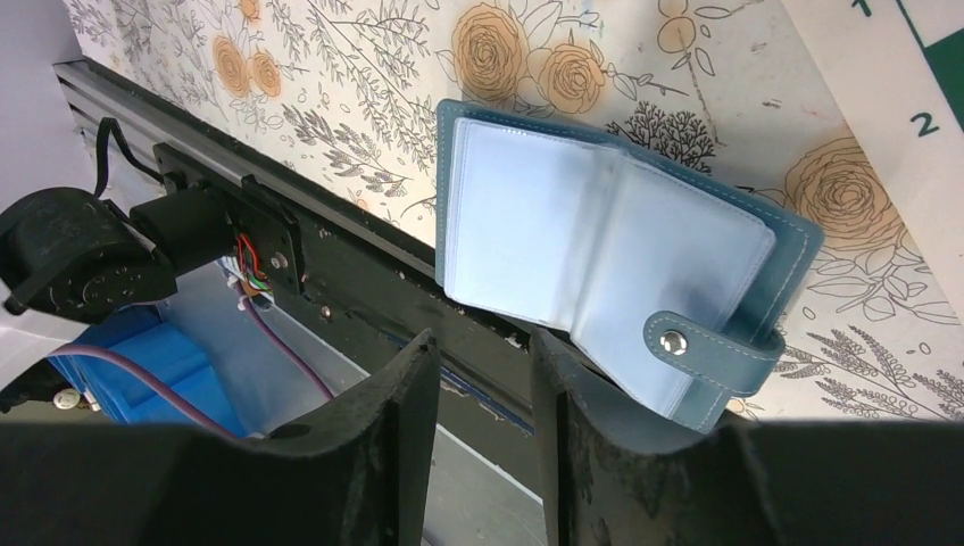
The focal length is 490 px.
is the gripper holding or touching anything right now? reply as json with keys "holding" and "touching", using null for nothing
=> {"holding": null, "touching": null}
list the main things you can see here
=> open card wallet, floral surface, dark rail, wires, blue object, gripper fingers
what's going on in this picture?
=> a gripper's dark fingers are above a dark rail next to an open blue-grey wallet with clear sleeves, lying on a floral-patterned surface.
find the forward offset of the black rail seen at (341, 245) from the fingertips along the gripper's pointing direction
Round it.
=> 0.16 meters.
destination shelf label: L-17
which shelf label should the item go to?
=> it should go to shelf L-17.
Where does the black rail seen at (341, 245) sit laterally compared with the fingertips? Round it.
=> Left by 0.10 meters.
